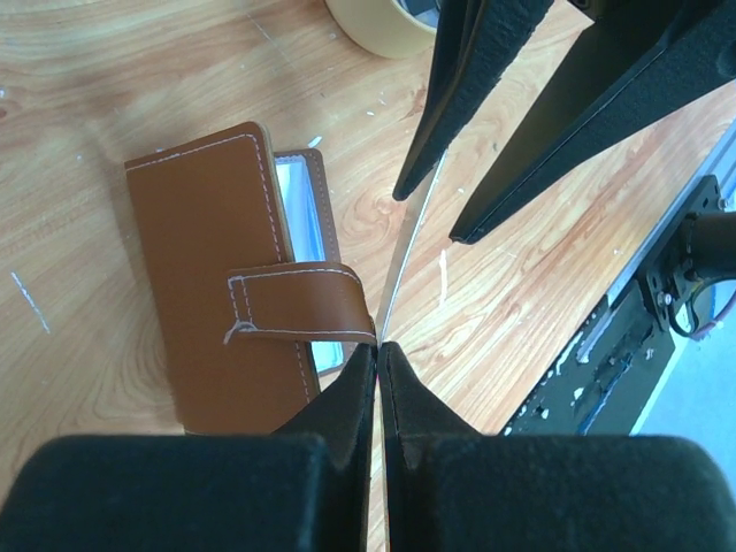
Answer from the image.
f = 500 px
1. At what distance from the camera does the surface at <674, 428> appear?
Roughly 47.1 cm
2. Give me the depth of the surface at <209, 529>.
Roughly 3.0 cm
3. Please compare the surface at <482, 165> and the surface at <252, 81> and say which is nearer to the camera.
The surface at <252, 81>
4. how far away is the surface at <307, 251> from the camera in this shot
Roughly 21.3 cm
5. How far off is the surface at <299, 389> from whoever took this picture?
Roughly 14.8 cm
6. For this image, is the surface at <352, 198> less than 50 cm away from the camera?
Yes
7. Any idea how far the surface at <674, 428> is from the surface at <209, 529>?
Roughly 55.5 cm
